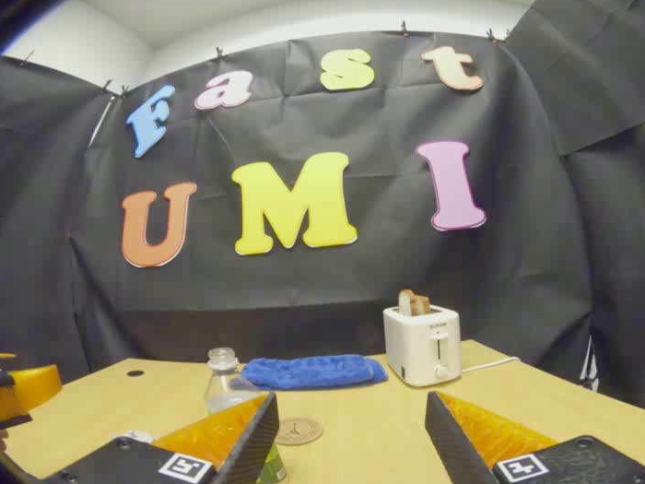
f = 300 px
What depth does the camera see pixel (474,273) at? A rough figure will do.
73 centimetres
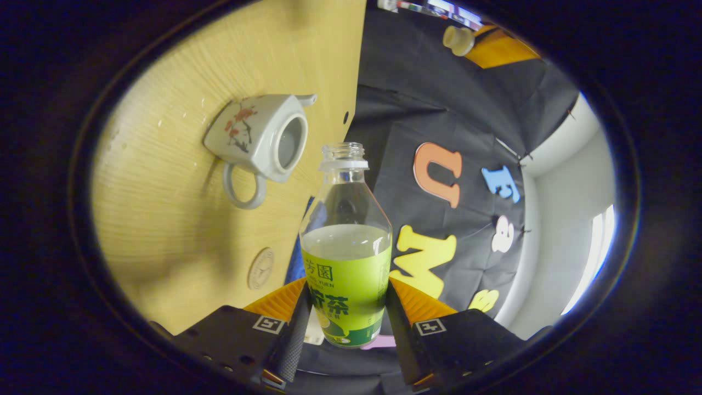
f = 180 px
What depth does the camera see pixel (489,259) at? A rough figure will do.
76 centimetres
